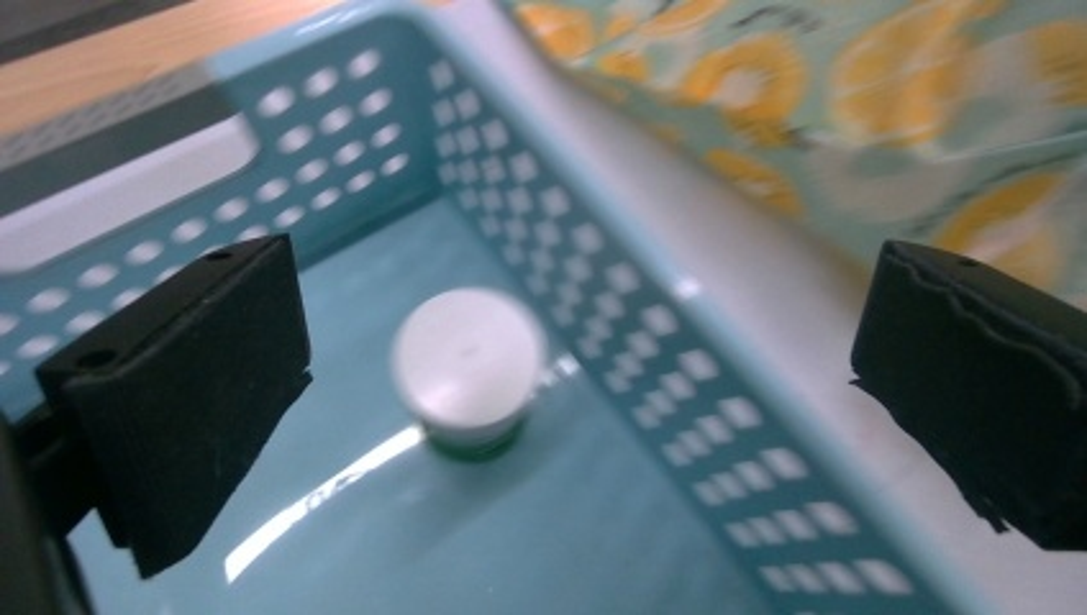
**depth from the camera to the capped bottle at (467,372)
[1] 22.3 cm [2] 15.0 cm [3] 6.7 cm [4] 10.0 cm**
2

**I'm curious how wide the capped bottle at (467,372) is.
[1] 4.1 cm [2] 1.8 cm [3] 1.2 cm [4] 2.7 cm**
1

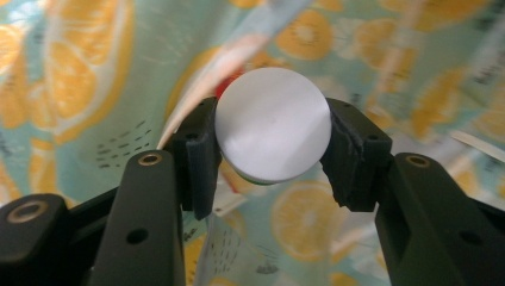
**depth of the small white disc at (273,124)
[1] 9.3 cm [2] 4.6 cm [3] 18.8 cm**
1

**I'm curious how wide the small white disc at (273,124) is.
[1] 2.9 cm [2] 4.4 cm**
2

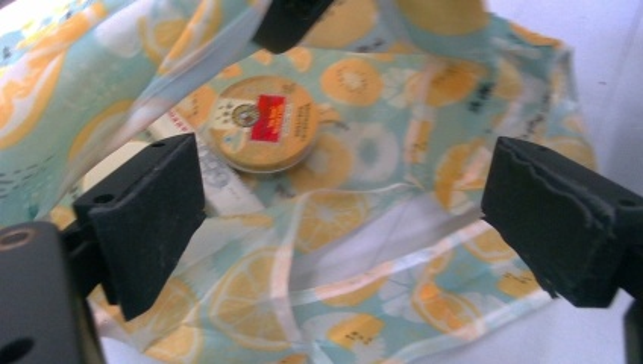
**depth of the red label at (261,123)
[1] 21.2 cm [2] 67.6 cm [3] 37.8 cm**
1

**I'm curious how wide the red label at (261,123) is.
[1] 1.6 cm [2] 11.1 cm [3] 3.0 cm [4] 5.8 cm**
1

